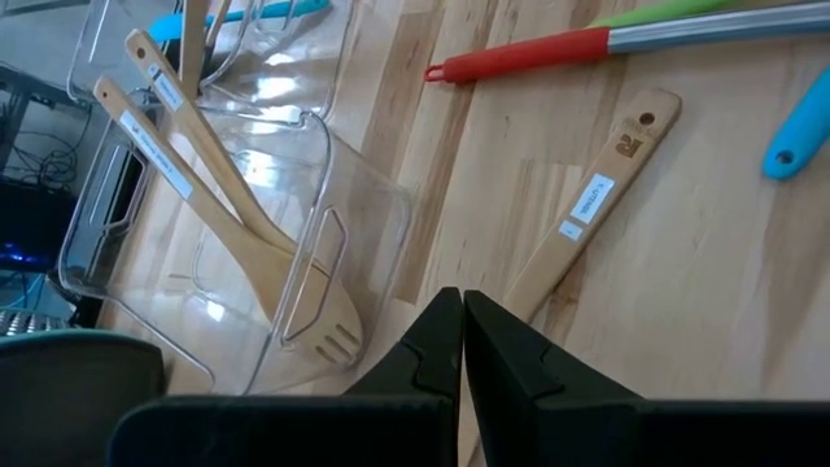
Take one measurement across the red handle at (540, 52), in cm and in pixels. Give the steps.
Actual span ≈ 13.1 cm
Edges: (426, 71), (607, 41)
Span in the image = √((607 - 426)² + (71 - 41)²) = 183 px
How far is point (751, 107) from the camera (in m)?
0.22
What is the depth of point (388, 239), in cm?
31.9
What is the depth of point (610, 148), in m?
0.25
